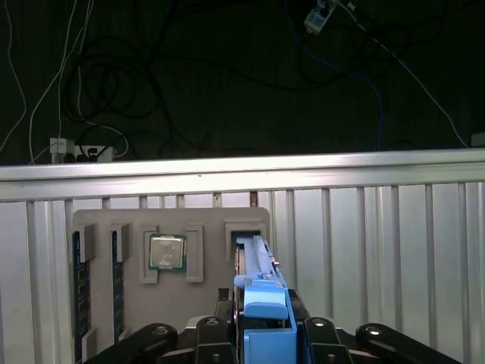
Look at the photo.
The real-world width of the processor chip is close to thirty-five millimetres.
